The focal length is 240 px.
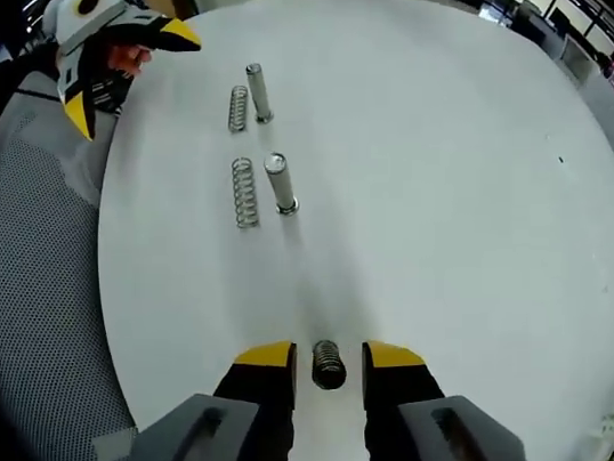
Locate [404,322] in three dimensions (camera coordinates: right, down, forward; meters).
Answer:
(0.067, 0.063, 0.149)

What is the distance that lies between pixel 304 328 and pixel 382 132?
0.172 m

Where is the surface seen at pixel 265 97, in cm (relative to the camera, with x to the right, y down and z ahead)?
(-3.5, -10.7, 17.2)

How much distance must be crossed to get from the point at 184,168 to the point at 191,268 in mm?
90

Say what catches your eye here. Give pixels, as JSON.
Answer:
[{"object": "spring", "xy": [328, 366]}]

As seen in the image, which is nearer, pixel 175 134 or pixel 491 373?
pixel 491 373

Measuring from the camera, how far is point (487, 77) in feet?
0.789

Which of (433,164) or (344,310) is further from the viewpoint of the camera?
(433,164)

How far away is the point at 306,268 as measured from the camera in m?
0.162

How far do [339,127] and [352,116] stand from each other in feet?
0.061

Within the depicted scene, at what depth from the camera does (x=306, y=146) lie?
0.627 feet

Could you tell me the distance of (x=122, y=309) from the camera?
0.154 m

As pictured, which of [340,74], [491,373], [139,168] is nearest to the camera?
[491,373]

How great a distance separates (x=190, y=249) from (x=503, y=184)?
0.293 meters

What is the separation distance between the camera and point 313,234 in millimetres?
169

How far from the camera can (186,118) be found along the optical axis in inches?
8.23

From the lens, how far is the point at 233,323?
15.2 cm

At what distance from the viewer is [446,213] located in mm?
172
